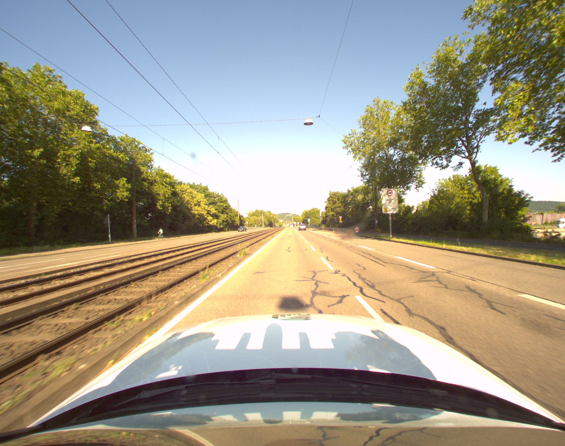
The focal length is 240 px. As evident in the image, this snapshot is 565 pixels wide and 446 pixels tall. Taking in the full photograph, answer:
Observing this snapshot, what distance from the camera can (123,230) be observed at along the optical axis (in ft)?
119

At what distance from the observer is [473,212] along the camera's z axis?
66.9 feet

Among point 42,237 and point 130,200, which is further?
point 130,200

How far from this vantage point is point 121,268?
33.0 feet

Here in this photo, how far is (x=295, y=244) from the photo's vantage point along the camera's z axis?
60.9 ft

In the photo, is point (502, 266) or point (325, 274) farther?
point (502, 266)

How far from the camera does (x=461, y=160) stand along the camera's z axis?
64.0 ft

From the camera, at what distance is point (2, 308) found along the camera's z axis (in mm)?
5094

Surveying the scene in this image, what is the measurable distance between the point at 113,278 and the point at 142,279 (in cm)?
83

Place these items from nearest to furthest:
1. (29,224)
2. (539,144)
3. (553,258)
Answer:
(553,258) < (539,144) < (29,224)

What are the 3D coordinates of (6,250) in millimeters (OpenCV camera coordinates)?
(-25140, 2474, 22401)

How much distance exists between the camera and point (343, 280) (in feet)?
21.3

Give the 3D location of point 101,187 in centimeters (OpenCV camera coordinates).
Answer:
(-2041, -392, 2753)

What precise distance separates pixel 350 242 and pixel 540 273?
12566 mm

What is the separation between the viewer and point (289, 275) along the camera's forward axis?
723cm

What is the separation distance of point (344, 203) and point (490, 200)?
43.6m

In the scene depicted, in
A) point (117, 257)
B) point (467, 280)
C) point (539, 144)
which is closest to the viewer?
point (467, 280)

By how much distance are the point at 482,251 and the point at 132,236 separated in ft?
129

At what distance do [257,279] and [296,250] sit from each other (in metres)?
7.68

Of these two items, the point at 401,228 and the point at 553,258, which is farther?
the point at 401,228

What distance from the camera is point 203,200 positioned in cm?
6082

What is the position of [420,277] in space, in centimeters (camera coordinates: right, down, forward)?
(386, 150, 658)

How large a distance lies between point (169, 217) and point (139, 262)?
35.4 metres
